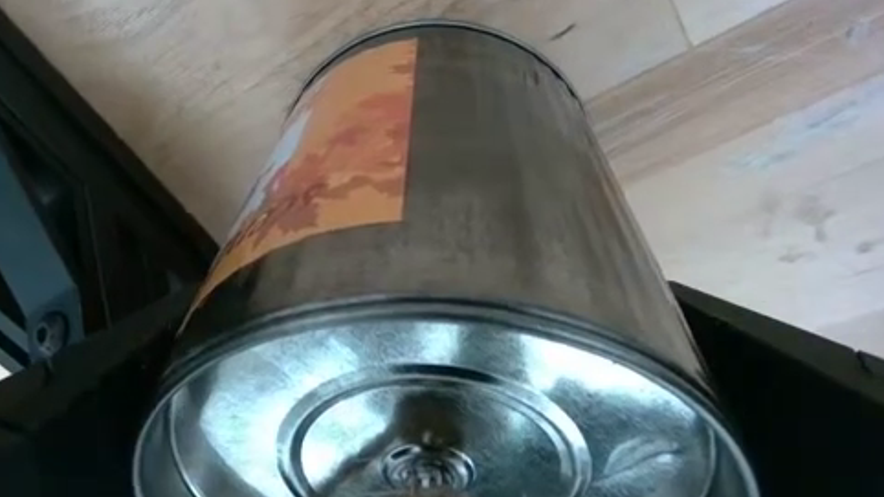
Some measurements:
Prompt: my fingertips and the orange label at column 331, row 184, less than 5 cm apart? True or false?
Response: True

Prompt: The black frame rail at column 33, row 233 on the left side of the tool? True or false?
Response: True

